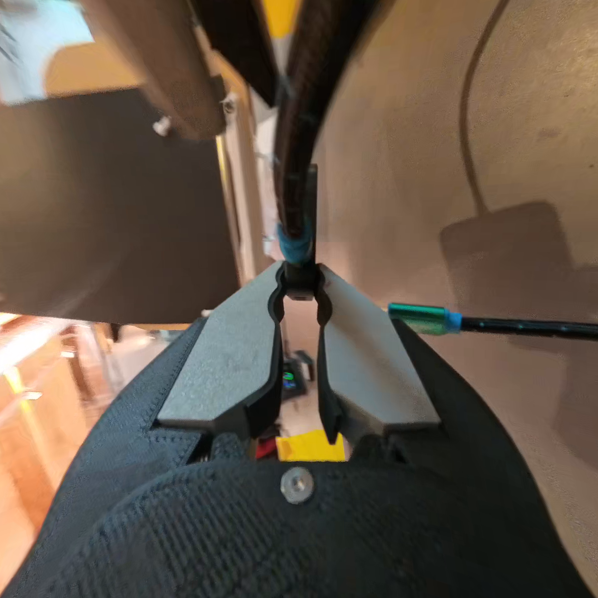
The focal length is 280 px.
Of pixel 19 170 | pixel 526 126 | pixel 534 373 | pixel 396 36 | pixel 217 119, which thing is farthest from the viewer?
pixel 19 170

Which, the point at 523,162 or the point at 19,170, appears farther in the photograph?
the point at 19,170

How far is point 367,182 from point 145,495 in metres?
0.253

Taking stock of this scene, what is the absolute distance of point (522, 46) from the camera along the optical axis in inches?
4.85

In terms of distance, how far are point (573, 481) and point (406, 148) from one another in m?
0.218

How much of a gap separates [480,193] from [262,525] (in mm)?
182

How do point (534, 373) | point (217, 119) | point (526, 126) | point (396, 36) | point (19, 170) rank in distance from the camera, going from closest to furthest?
1. point (217, 119)
2. point (526, 126)
3. point (534, 373)
4. point (396, 36)
5. point (19, 170)

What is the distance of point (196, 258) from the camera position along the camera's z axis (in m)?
0.360

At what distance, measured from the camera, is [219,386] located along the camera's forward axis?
2.88 inches

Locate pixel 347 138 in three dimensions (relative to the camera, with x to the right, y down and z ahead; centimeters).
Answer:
(4.6, -15.1, 25.5)

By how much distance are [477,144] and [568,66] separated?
0.141ft

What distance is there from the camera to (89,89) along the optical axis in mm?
303

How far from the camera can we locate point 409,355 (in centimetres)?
8.1

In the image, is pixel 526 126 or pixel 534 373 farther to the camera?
pixel 534 373

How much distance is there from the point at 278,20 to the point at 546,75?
0.182 metres

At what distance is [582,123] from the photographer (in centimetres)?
11.1

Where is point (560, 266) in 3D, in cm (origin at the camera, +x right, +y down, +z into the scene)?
(12.3, -1.6, 12.9)

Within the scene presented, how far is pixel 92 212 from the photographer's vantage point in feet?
1.186

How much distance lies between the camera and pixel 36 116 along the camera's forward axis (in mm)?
326

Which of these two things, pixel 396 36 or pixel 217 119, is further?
pixel 396 36

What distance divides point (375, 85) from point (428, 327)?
194 mm

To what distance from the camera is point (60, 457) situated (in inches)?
180.82

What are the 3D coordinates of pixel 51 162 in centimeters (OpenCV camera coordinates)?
(-31.0, -17.2, 34.6)
